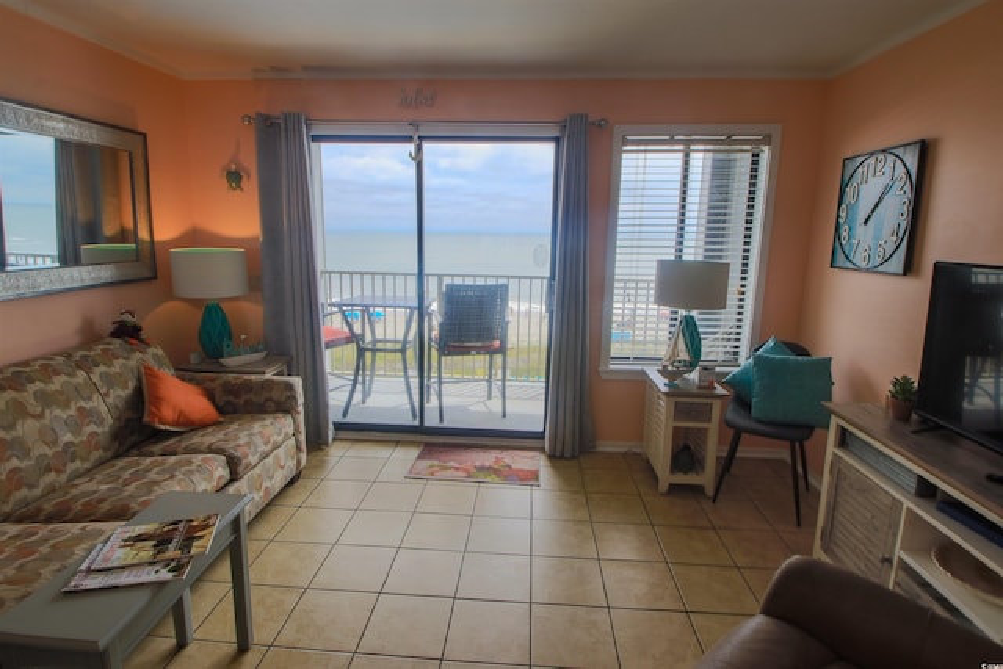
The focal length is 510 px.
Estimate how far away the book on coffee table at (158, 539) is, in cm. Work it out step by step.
Edges: (81, 568), (218, 515)
Actual size ≈ 43.1 cm
Size in the image = √((218 − 81)² + (568 − 515)²) = 147 px
Depth = focal length × actual size / size in the image = 510 × 43.1 / 147 = 149.5 cm
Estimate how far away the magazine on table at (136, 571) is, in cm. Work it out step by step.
Edges: (72, 576), (191, 563)
Actual size ≈ 31.8 cm
Size in the image = √((191 − 72)² + (576 − 563)²) = 120 px
Depth = focal length × actual size / size in the image = 510 × 31.8 / 120 = 135.2 cm
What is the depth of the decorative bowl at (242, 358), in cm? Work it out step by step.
Edges: (218, 362), (266, 354)
Actual size ≈ 31.1 cm
Size in the image = √((266 − 218)² + (362 − 354)²) = 49 px
Depth = focal length × actual size / size in the image = 510 × 31.1 / 49 = 323.7 cm
